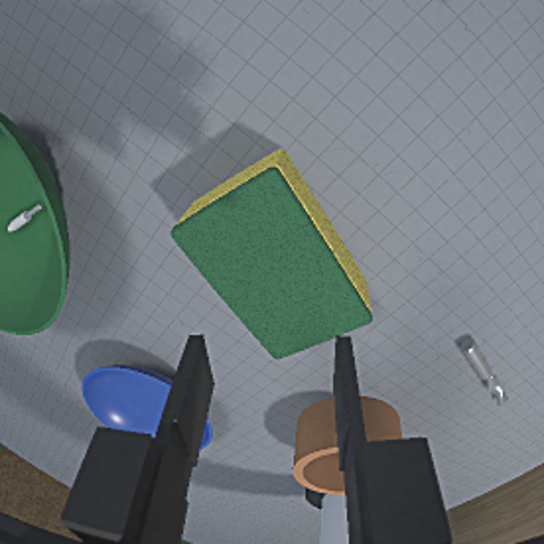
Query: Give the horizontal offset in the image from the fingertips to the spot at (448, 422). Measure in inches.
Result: 5.5 in right
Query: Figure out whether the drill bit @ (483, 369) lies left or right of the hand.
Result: Right
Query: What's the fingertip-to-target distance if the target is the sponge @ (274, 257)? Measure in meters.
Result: Approx. 0.078 m
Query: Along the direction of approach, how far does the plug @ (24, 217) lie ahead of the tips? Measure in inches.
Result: Approx. 4.5 in
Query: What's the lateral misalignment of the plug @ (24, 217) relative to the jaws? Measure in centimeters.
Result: 18.0 cm left
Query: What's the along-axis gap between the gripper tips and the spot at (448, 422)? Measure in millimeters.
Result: Approx. 114 mm
